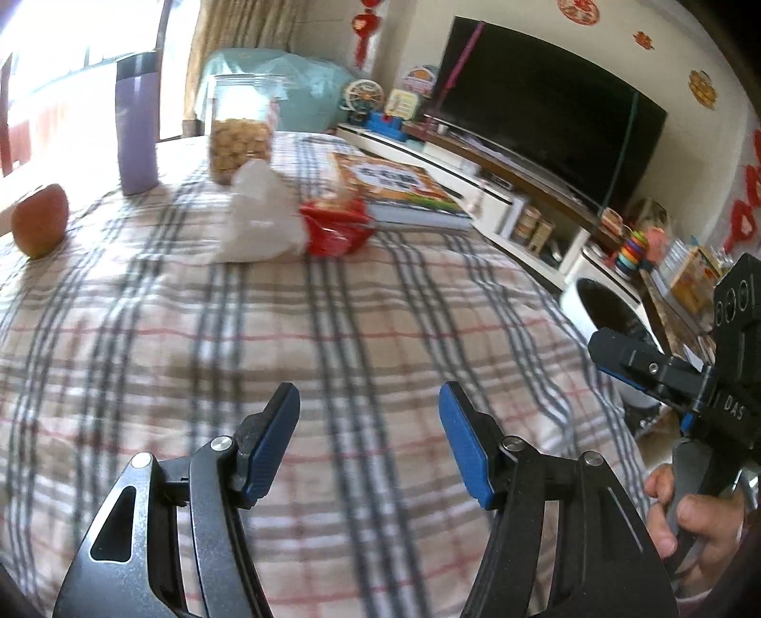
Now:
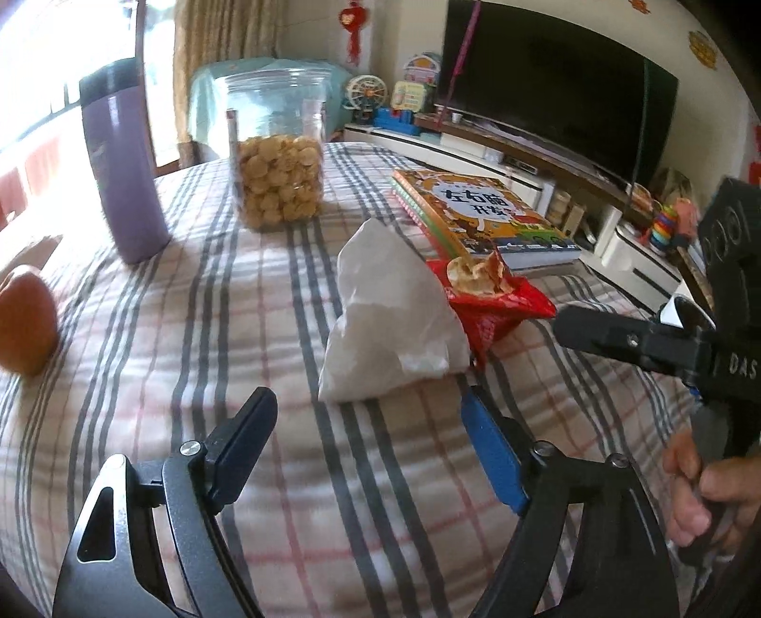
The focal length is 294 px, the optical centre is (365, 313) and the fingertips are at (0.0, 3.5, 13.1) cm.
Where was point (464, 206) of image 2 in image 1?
[372, 178]
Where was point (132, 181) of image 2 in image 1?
[141, 138]
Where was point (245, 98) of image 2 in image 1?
[225, 90]
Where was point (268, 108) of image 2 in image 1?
[241, 99]
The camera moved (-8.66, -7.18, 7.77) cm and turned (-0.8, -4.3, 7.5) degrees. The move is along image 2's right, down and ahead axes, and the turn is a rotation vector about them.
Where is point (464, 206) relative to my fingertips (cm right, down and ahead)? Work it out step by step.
In image 1: (372, 178)
Lens distortion: too large to triangulate
Estimated depth ≈ 26.6 cm
Right of the camera ≈ 9.8 cm
Down from the camera ≈ -10.7 cm
From the fingertips = (right, down, depth) - fingertips = (9.8, -10.7, 26.6) - (0.0, 3.5, 13.1) = (9.8, -14.2, 13.5) cm
Is that point where the fingertips would close? no
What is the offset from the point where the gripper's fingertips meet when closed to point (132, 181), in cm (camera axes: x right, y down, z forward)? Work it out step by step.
In image 1: (141, 138)
Lens distortion: too large to triangulate
Estimated depth ≈ 17.4 cm
Right of the camera ≈ -20.1 cm
Down from the camera ≈ -11.4 cm
From the fingertips = (right, down, depth) - fingertips = (-20.1, -11.4, 17.4) - (0.0, 3.5, 13.1) = (-20.1, -14.9, 4.3) cm
Is that point where the fingertips would close? no
